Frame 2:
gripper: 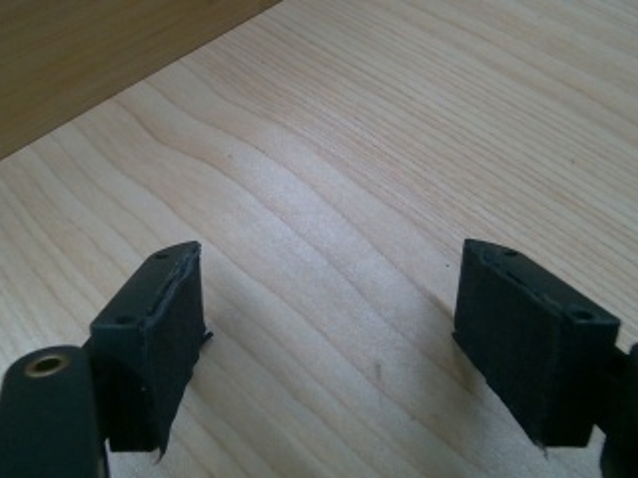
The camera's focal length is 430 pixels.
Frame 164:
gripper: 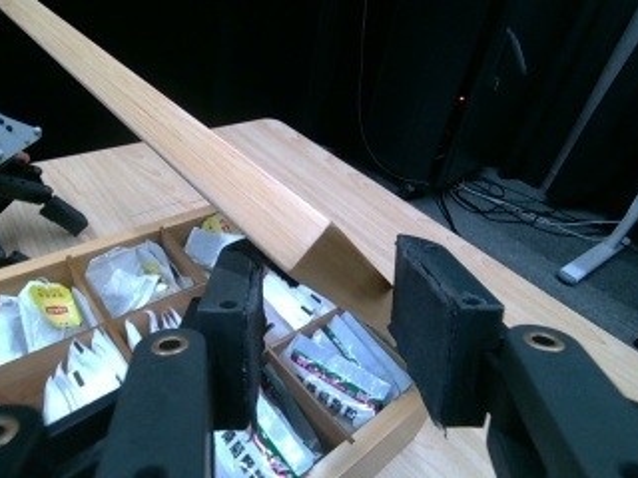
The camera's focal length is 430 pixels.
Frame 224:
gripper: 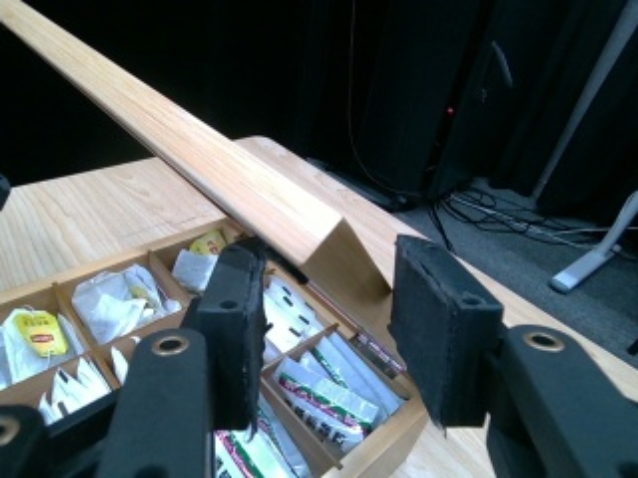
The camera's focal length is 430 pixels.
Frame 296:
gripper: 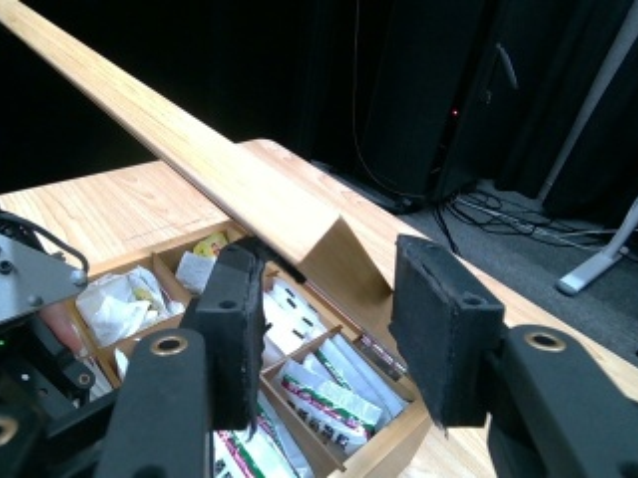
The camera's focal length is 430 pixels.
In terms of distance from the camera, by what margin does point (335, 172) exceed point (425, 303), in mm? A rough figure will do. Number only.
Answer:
1796
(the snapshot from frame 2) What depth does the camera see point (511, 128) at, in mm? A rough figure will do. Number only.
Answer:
143
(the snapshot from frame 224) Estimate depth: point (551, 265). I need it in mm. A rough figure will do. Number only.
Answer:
1760
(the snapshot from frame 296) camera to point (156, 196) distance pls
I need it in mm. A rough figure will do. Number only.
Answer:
529
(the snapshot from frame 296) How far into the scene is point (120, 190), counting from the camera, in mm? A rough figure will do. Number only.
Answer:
528
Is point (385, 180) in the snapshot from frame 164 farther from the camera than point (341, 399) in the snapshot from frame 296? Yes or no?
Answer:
yes
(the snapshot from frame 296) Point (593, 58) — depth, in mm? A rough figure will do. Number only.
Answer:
1798
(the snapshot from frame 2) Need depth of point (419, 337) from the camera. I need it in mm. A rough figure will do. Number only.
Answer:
105
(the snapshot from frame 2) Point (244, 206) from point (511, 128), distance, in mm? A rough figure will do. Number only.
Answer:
90
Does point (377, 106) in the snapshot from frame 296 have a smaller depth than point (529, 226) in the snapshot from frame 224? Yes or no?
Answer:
yes
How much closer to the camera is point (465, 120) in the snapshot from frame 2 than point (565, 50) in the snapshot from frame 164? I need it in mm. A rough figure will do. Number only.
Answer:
1679
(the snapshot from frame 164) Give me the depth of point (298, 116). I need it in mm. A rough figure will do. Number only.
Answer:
1705
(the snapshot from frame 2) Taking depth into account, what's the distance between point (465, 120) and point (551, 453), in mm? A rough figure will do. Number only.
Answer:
99
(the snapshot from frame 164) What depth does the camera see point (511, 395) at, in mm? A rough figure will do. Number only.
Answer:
66
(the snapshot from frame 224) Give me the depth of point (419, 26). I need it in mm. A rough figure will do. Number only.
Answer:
1476
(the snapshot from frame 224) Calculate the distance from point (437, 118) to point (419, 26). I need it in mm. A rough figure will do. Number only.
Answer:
314
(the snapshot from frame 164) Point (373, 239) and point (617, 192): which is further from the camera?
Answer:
point (617, 192)
